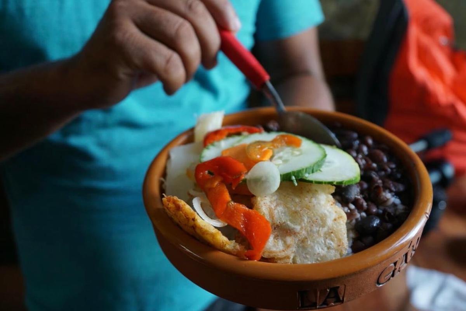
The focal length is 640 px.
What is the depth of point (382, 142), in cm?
44.5
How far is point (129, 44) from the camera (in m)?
0.444
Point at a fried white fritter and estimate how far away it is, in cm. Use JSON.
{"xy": [303, 224], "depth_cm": 36.8}
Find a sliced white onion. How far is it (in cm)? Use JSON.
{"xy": [263, 178], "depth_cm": 36.2}
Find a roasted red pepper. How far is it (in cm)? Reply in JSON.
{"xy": [228, 208], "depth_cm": 36.3}
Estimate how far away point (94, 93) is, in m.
0.488
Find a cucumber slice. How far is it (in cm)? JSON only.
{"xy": [280, 157], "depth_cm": 39.4}
